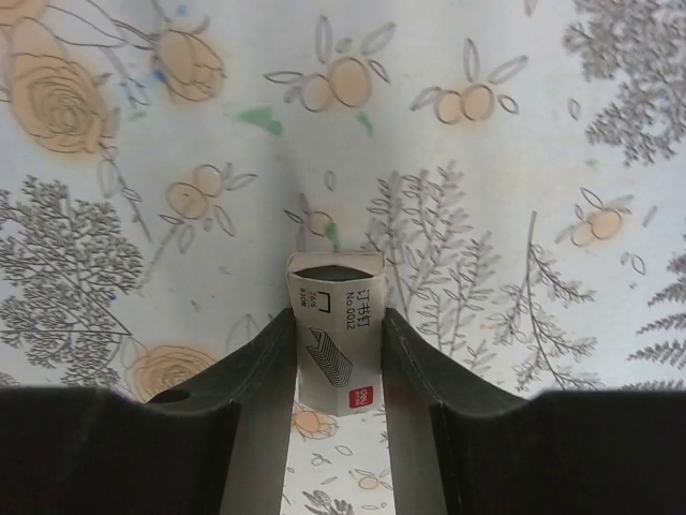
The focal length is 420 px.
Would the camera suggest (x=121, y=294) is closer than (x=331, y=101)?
No

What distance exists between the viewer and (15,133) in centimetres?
12.1

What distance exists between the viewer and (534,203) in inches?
5.24

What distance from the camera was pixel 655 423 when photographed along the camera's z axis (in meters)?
0.032

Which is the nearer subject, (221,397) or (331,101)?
(221,397)

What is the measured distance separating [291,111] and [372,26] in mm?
31

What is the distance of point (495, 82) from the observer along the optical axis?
0.116m

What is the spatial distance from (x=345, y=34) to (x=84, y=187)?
0.295 ft

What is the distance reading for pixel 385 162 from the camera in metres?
0.126

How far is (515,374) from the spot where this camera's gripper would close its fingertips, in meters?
0.076

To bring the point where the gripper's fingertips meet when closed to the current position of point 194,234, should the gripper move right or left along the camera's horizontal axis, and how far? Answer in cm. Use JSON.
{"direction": "left", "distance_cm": 4.7}

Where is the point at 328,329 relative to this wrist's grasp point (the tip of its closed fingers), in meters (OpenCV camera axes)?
(-0.003, 0.002, -0.020)

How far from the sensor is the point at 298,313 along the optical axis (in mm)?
131

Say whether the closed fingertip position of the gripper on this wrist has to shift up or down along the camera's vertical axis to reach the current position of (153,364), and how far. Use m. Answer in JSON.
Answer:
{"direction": "down", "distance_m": 0.020}

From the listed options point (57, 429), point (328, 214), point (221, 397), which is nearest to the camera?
point (57, 429)

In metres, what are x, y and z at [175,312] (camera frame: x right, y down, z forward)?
(-0.060, 0.018, 0.150)

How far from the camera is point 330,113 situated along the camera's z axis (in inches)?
4.70

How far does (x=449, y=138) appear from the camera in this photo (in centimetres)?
12.3

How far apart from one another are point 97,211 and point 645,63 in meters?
0.167

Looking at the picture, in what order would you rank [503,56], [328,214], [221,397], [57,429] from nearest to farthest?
[57,429] → [221,397] → [503,56] → [328,214]

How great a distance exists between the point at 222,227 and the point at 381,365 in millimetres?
68

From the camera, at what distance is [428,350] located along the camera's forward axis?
102mm

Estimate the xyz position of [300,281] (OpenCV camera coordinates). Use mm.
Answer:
(-13, 6, 125)

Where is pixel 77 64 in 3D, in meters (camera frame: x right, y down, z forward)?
(-0.072, -0.053, 0.113)

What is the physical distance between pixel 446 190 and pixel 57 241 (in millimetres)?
127

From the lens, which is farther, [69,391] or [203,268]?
[203,268]

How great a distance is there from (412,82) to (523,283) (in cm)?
7.8
